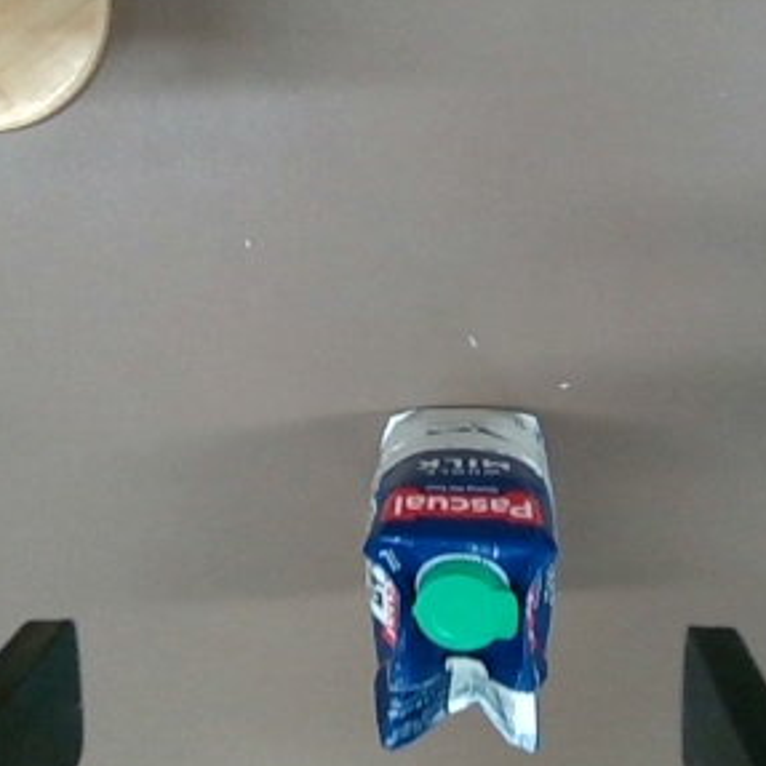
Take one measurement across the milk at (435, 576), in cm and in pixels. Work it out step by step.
True size ~ 6.5 cm
Edge pixels: (366, 574), (552, 581)
Size in pixels = sqrt((552 - 366)**2 + (581 - 574)**2) = 186 px
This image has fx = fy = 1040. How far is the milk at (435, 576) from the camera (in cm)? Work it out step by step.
Distance from the camera = focal length * true size / size in pixels = 1040 * 6.5 / 186 = 36.3 cm
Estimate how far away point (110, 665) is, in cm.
55.9
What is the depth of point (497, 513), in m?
0.369
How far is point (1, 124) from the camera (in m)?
0.505
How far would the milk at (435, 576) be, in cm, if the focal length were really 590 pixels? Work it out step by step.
Distance from the camera = focal length * true size / size in pixels = 590 * 6.5 / 186 = 20.6 cm
